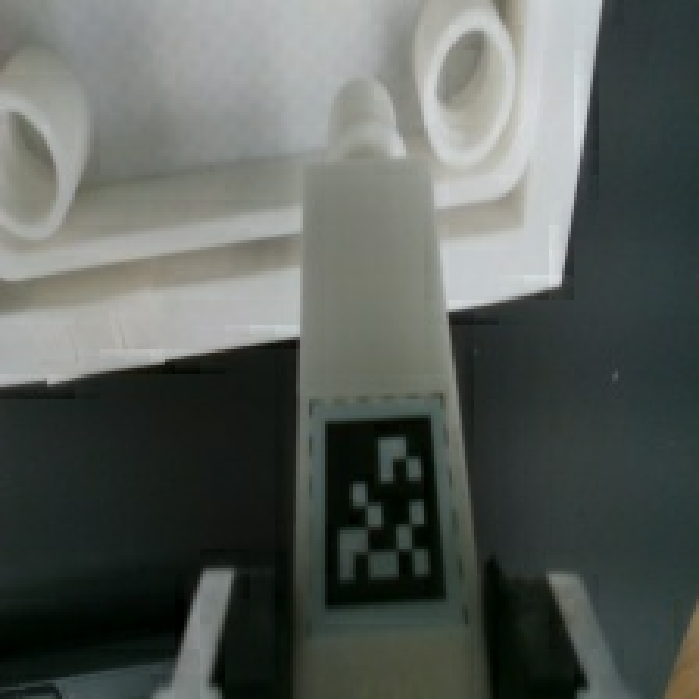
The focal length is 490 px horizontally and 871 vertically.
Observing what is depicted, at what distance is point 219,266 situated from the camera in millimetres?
202

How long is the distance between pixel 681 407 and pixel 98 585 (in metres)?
0.354

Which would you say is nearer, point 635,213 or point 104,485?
point 635,213

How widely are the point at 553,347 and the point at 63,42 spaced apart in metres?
0.240

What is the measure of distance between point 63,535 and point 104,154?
0.491 ft

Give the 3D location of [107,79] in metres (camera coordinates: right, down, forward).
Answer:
(-0.096, -0.058, 0.193)

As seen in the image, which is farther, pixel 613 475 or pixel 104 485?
pixel 613 475

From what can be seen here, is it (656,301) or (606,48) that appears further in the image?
(656,301)

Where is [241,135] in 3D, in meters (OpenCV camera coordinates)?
(-0.047, -0.049, 0.205)

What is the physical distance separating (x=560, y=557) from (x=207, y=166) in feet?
0.863

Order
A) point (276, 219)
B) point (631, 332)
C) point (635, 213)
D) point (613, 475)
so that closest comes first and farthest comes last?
1. point (276, 219)
2. point (635, 213)
3. point (631, 332)
4. point (613, 475)

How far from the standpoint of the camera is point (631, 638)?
37.2 cm

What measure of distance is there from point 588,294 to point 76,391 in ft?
0.861

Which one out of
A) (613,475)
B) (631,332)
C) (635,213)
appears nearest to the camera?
(635,213)

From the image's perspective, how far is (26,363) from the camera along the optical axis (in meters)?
0.207

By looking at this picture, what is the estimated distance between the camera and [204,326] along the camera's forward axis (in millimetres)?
207

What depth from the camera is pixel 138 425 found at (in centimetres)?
26.2

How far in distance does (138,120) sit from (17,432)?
13.0 centimetres

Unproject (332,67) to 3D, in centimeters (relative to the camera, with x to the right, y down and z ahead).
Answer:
(-0.9, -6.3, 19.8)

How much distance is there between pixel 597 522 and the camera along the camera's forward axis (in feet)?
1.050

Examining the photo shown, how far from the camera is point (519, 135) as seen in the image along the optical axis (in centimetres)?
18.8

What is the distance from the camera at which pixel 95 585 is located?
0.994 feet

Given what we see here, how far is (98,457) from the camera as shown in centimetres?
26.7
